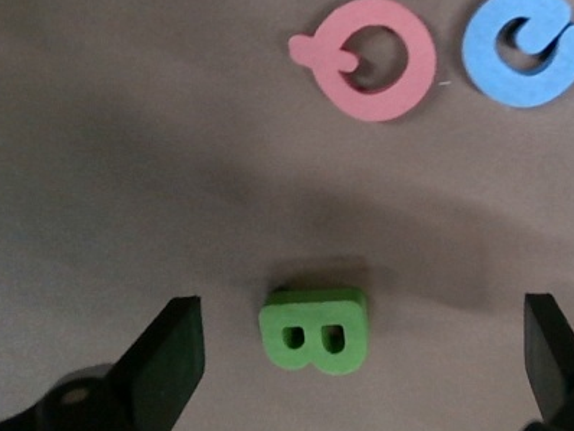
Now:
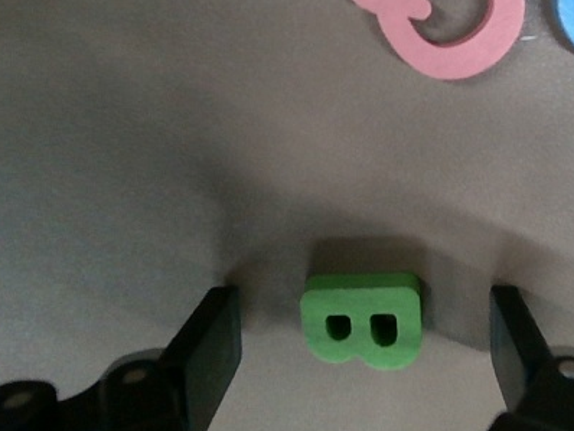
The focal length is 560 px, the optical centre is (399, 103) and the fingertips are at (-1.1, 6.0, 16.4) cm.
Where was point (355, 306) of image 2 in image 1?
[307, 318]
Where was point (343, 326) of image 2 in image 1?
[298, 336]
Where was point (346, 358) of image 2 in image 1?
[302, 364]
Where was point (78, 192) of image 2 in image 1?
[67, 225]
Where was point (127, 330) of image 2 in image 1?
[112, 345]
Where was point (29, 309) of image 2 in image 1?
[26, 329]
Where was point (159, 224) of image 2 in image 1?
[137, 251]
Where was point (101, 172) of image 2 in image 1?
[87, 207]
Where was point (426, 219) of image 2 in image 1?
[368, 240]
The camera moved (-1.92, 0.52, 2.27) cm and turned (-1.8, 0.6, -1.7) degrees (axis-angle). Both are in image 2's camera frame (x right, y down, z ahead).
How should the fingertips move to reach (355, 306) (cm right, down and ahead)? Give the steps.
In image 1: (307, 318)
Lens distortion: small
Corrected for the turn = (307, 318) rotated by (1.8, -0.6, 1.7) degrees = (296, 296)
Shift in x = 296 - 355 = -59 px
Pixels from centre = 296 - 399 = -103 px
Depth = (focal length * move right - pixels from centre * move ahead) / shift = (560 * (-1.92) - (-103) * 2.27) / (-59) = (-1075.2 - (-233.81)) / (-59) = -841.39 / (-59) = 14.3 cm
Right of the camera = (x - centre x) * depth / focal length = (355 - 399) * 14.3 / 560 = -1.1 cm
Down from the camera = (y - centre y) * depth / focal length = (306 - 103) * 14.3 / 560 = 5.2 cm
From the fingertips = (right, down, depth) - fingertips = (-1.1, 5.2, 14.3) - (-1.1, 6.0, 16.4) = (0.0, -0.8, -2.1) cm
If I closed now, would that point be between the fingertips? yes
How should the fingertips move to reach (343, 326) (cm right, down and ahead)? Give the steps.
In image 1: (298, 336)
Lens distortion: small
Corrected for the turn = (298, 336) rotated by (1.8, -0.6, 1.7) degrees = (287, 313)
Shift in x = 287 - 343 = -56 px
Pixels from centre = 287 - 399 = -112 px
Depth = (focal length * move right - pixels from centre * move ahead) / shift = (560 * (-1.92) - (-112) * 2.27) / (-56) = (-1075.2 - (-254.24)) / (-56) = -820.96 / (-56) = 14.7 cm
Right of the camera = (x - centre x) * depth / focal length = (343 - 399) * 14.7 / 560 = -1.5 cm
Down from the camera = (y - centre y) * depth / focal length = (326 - 103) * 14.7 / 560 = 5.9 cm
From the fingertips = (right, down, depth) - fingertips = (-1.5, 5.9, 14.7) - (-1.1, 6.0, 16.4) = (-0.4, -0.1, -1.7) cm
If I closed now, would that point be between the fingertips? yes
